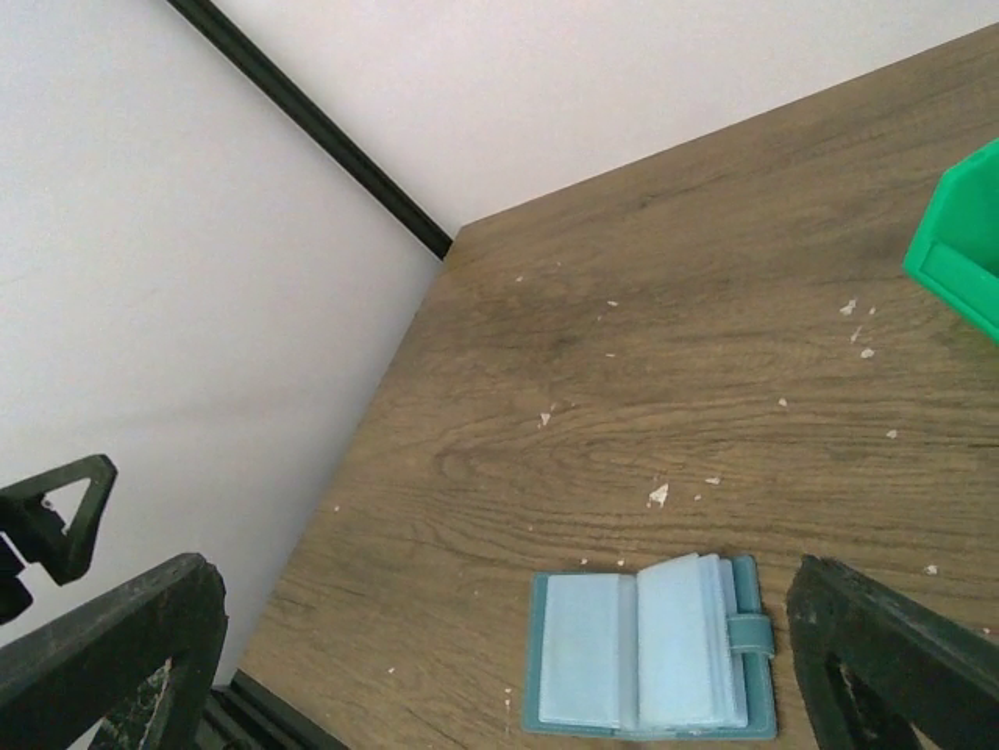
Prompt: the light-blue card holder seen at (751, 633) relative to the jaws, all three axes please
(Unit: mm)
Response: 142 to the right, 210 down, 182 forward

